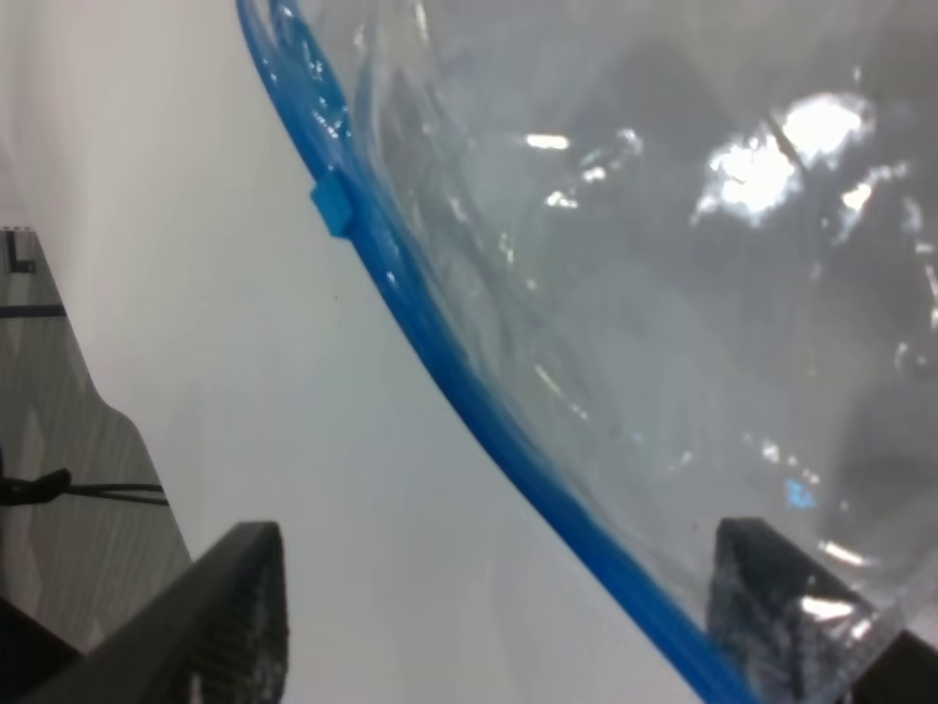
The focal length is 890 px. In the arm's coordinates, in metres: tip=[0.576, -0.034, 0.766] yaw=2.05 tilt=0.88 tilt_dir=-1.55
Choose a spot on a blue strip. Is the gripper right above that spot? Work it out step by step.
Blue strip: pixel (482, 426)
Spot straight below the gripper: (724, 507)
Error right in the picture ≈ -0.067 m
Error up in the picture ≈ 0.008 m
Picture right, in the arm's axes = (cos(yaw), sin(yaw)) = (cos(2.05), sin(2.05)) = (-0.461, 0.887)
Picture up, in the arm's axes = (-sin(yaw), cos(yaw)) = (-0.887, -0.461)
Move = error right * picture right + error up * picture up = -0.067 * (-0.461, 0.887) + 0.008 * (-0.887, -0.461) = (0.024, -0.063) m
Target = tip + move = (0.576, -0.034) + (0.024, -0.063) = (0.600, -0.097) m
Length of the move = sqrt(0.024^2 + (-0.063)^2) = 0.067 m
Lined up (within 0.02 m)? 0.067 >= 0.02, so no
